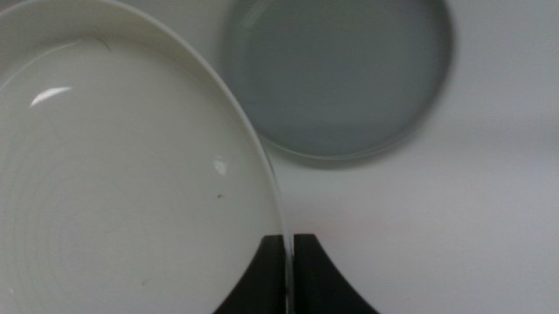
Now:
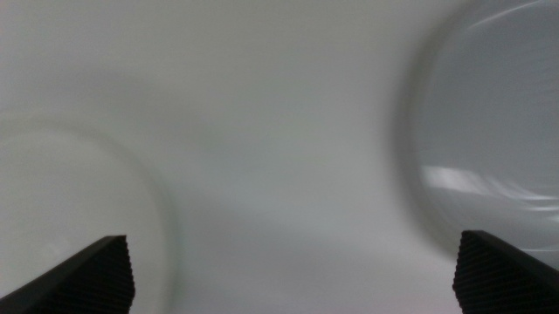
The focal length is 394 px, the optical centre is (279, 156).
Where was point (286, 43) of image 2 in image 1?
[195, 53]
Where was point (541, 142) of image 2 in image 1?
[392, 56]
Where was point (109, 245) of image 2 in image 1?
on the gripper
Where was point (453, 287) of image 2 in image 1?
on the gripper
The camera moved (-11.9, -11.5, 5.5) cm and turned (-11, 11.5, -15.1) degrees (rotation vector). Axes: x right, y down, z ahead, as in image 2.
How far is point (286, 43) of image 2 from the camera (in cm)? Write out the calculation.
In image 1: (195, 53)
Lens distortion: small
With the camera's turn undone = (195, 53) rotated by (11, -11.5, 15.1) degrees = (143, -75)
Shift in x = 143 - 286 = -143 px
Pixels from centre = 143 - 279 = -136 px
Depth = (focal length * move right - pixels from centre * move ahead) / shift = (394 * (-11.9) - (-136) * 5.5) / (-143) = (-4688.6 - (-748)) / (-143) = -3940.6 / (-143) = 27.6 cm
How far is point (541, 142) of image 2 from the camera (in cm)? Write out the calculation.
In image 1: (392, 56)
Lens distortion: small
With the camera's turn undone = (392, 56) rotated by (11, -11.5, 15.1) degrees = (347, 2)
Shift in x = 347 - 541 = -194 px
Pixels from centre = 347 - 279 = 68 px
Depth = (focal length * move right - pixels from centre * move ahead) / shift = (394 * (-11.9) - 68 * 5.5) / (-194) = (-4688.6 - 374) / (-194) = -5062.6 / (-194) = 26.1 cm
